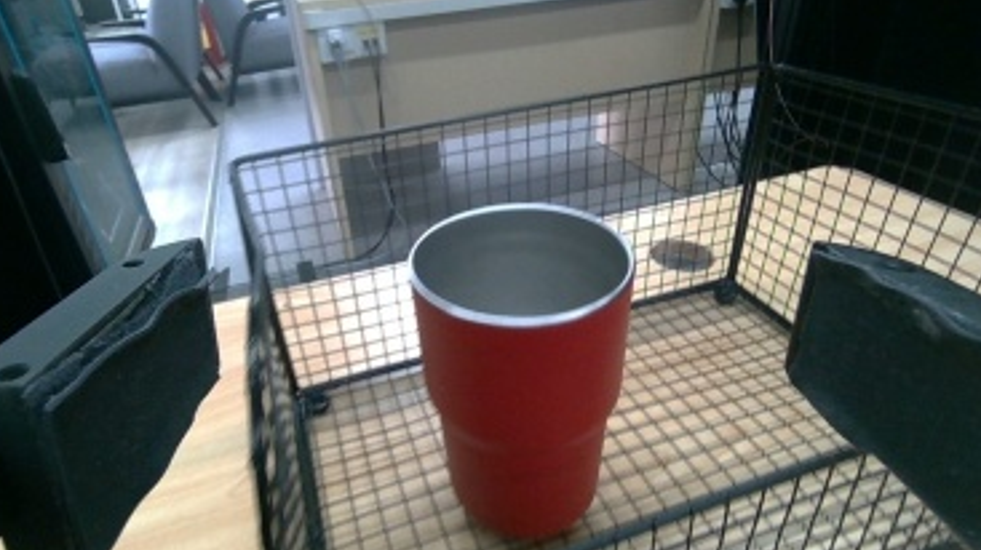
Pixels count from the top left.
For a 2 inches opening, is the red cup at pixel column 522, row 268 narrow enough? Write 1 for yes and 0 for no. 0
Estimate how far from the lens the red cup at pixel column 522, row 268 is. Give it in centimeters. roughly 26.3 centimeters
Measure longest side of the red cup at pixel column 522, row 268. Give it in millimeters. roughly 147 millimeters
